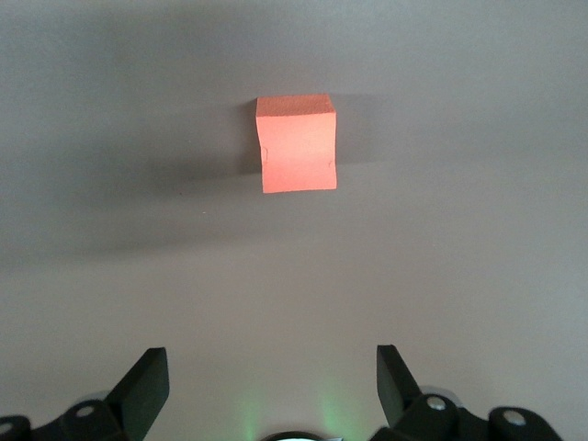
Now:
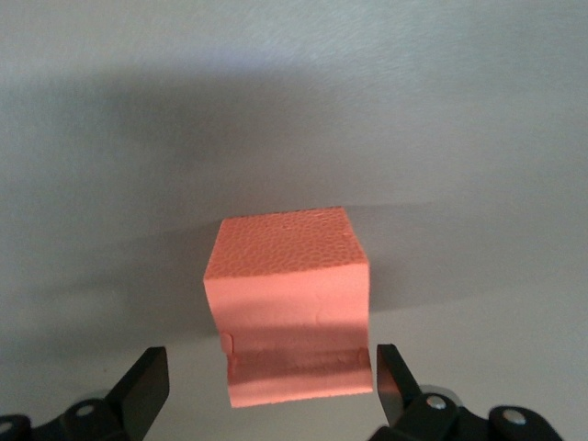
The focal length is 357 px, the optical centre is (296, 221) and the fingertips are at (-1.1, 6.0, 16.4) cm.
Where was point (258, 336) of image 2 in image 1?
[280, 150]
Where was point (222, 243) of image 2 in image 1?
[261, 105]
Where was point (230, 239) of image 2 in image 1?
[264, 104]
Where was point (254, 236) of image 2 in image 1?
[278, 103]
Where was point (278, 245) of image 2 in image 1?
[291, 106]
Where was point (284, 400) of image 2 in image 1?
[290, 190]
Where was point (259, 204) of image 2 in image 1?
[279, 89]
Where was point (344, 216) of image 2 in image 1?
[327, 97]
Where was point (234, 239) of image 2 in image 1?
[267, 104]
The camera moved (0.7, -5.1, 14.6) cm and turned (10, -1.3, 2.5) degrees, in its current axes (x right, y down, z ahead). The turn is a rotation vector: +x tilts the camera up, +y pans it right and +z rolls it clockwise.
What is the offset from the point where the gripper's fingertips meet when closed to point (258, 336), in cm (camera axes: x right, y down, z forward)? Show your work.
In image 1: (280, 150)
Lens distortion: small
With the camera's turn undone = (280, 150) rotated by (-10, 1.3, -2.5) degrees = (287, 214)
Disparity in y = 214 - 336 = -122 px
Pixels from centre = 214 - 221 = -7 px
Depth = (focal length * move down - pixels from centre * move ahead) / disparity = (357 * (-5.1) - (-7) * 14.6) / (-122) = (-1820.7 - (-102.2)) / (-122) = -1718.5 / (-122) = 14.1 cm
Right of the camera = (x - centre x) * depth / focal length = (258 - 296) * 14.1 / 357 = -1.5 cm
Down from the camera = (y - centre y) * depth / focal length = (336 - 221) * 14.1 / 357 = 4.5 cm
Offset = (right, down, depth) - fingertips = (-1.5, 4.5, 14.1) - (-1.1, 6.0, 16.4) = (-0.4, -1.5, -2.3) cm
Is that point where the fingertips would close? maybe
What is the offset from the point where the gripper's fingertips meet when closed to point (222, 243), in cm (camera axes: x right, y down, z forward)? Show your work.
In image 1: (261, 105)
Lens distortion: small
With the camera's turn undone = (261, 105) rotated by (-10, 1.3, -2.5) degrees = (267, 172)
Disparity in y = 172 - 243 = -71 px
Pixels from centre = 172 - 221 = -49 px
Depth = (focal length * move down - pixels from centre * move ahead) / disparity = (357 * (-5.1) - (-49) * 14.6) / (-71) = (-1820.7 - (-715.4)) / (-71) = -1105.3 / (-71) = 15.6 cm
Right of the camera = (x - centre x) * depth / focal length = (222 - 296) * 15.6 / 357 = -3.2 cm
Down from the camera = (y - centre y) * depth / focal length = (243 - 221) * 15.6 / 357 = 1.0 cm
Offset = (right, down, depth) - fingertips = (-3.2, 1.0, 15.6) - (-1.1, 6.0, 16.4) = (-2.1, -5.0, -0.8) cm
Is that point where the fingertips would close? no
